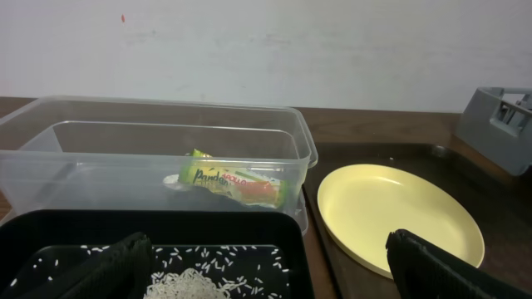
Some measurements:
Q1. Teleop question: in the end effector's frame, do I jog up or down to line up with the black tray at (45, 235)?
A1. Move down.

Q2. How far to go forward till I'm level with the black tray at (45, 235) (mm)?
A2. Looks like 124 mm.

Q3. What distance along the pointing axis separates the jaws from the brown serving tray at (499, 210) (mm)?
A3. 221 mm forward.

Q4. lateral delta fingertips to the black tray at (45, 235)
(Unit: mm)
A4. Looks like 214 mm left.

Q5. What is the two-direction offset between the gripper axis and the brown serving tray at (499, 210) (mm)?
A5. Go 316 mm right and 162 mm down.

